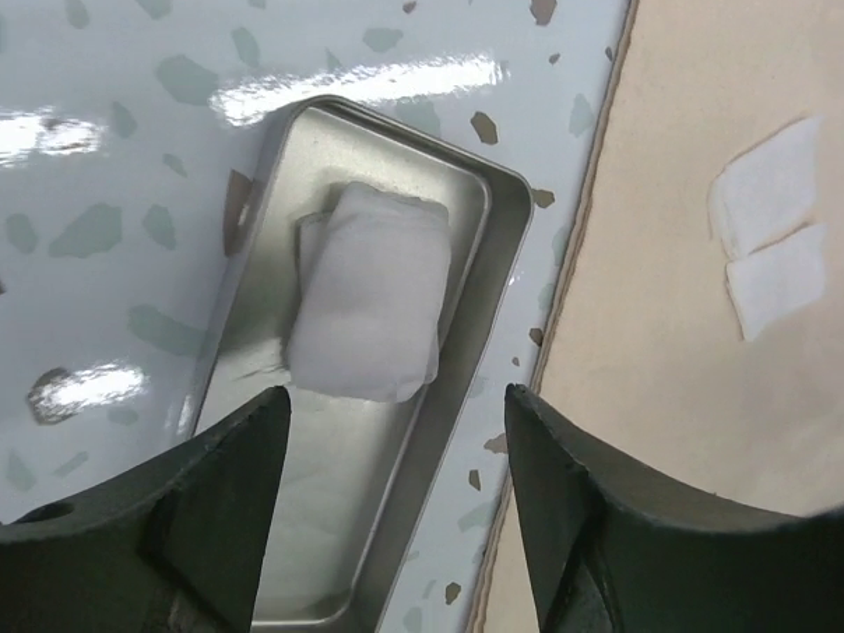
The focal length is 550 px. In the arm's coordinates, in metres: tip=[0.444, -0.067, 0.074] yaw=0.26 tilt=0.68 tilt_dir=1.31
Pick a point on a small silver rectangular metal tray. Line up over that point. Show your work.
Small silver rectangular metal tray: pixel (361, 459)
Going straight down, the gripper lands at: (355, 343)
Offset right in the image ≈ 0.005 m
Offset up in the image ≈ -0.054 m
Image right, in the arm's axes = (cos(yaw), sin(yaw)) = (cos(0.26), sin(0.26)) = (0.966, 0.257)
Image up, in the arm's axes = (-sin(yaw), cos(yaw)) = (-0.257, 0.966)
Move = offset right × image right + offset up × image up = 0.005 × (0.966, 0.257) + (-0.054) × (-0.257, 0.966) = (0.019, -0.051) m
Goal = tip + move = (0.444, -0.067) + (0.019, -0.051) = (0.463, -0.118) m
Length of the move = √(0.019² + (-0.051)²) = 0.054 m
Already lined up (within 0.02 m)? 0.054 ≥ 0.02, so no
